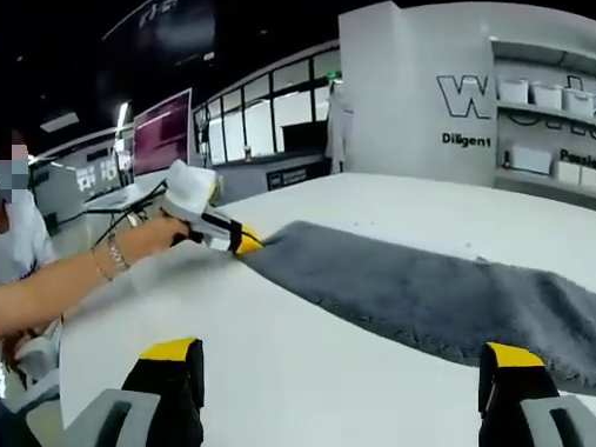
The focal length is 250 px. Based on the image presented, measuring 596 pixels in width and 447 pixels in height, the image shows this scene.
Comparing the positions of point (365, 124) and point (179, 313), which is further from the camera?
point (365, 124)

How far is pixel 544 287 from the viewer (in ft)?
0.634

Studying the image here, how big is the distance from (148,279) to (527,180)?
226.5 centimetres

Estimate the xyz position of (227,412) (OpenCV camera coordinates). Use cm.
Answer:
(-6.3, 14.8, 15.1)

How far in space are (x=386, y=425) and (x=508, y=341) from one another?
14.1 cm

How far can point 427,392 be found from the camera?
0.461 ft

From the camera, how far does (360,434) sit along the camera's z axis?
12.1 centimetres

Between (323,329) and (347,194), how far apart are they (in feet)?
1.897

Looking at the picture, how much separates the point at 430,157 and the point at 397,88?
2.688 feet

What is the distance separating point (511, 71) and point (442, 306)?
8.681ft

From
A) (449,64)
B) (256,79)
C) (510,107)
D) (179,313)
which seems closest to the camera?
(179,313)

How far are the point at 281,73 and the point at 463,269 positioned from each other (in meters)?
4.560

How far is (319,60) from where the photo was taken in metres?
3.294

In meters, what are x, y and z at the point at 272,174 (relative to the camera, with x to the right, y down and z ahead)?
(-0.253, -0.464, 2.339)

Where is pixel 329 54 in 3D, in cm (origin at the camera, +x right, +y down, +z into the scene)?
(38.0, -258.3, 314.1)

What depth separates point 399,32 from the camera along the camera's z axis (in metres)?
1.918

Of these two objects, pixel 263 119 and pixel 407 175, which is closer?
pixel 407 175

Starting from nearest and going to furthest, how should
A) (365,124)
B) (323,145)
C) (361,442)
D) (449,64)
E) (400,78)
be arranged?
(361,442) → (449,64) → (400,78) → (365,124) → (323,145)

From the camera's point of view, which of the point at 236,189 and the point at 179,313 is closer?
the point at 179,313

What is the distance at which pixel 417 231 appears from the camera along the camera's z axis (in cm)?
43.6

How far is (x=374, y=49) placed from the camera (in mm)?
2154

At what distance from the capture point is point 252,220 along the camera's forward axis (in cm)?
61.8

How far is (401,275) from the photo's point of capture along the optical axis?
0.965ft
